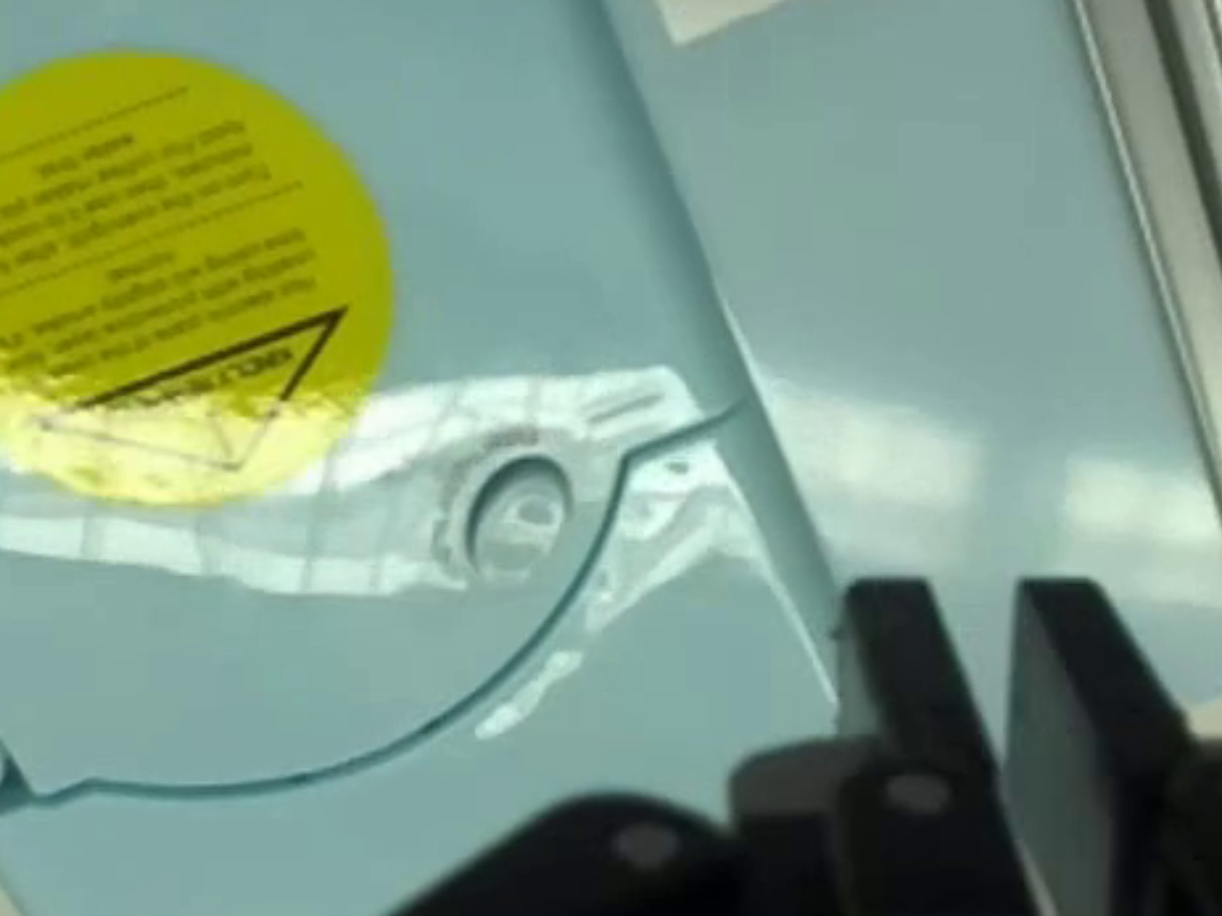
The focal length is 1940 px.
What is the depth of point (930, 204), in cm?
26.7
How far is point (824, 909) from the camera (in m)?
0.12
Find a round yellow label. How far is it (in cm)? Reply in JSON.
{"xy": [149, 252], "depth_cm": 25.8}
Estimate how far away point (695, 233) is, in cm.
26.6
